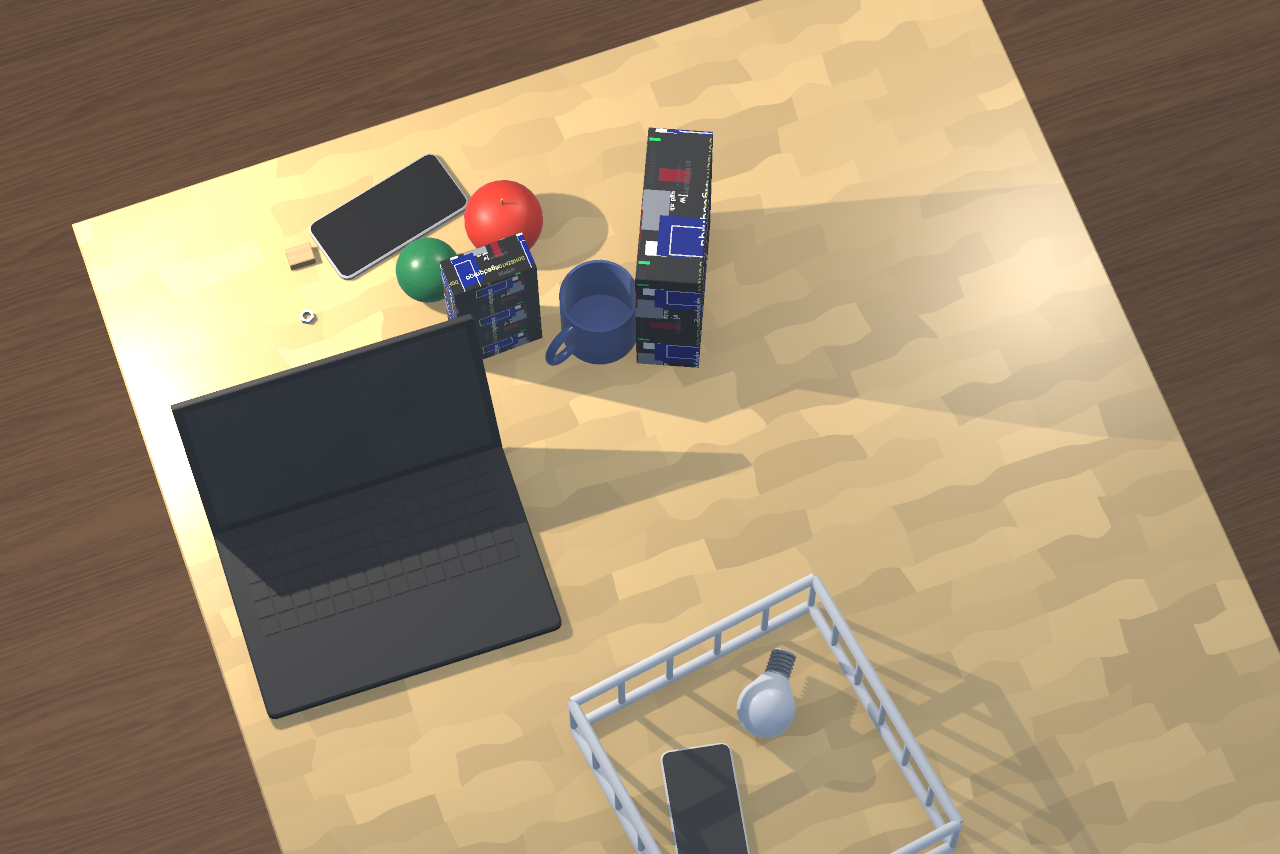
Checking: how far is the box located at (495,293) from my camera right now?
The depth of the box located at (495,293) is 11.0 ft.
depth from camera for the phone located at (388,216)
From the viewpoint of this photo, the phone located at (388,216) is 11.6 ft away.
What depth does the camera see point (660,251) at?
The camera depth at point (660,251) is 10.8 ft.
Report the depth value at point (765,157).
Point (765,157) appears at a camera distance of 11.7 ft.
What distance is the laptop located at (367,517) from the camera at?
The camera depth at the laptop located at (367,517) is 11.2 ft.
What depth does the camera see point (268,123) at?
In camera coordinates, point (268,123) has a depth of 14.7 ft.
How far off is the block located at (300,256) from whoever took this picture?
Measured from the camera, the block located at (300,256) is 11.5 ft away.
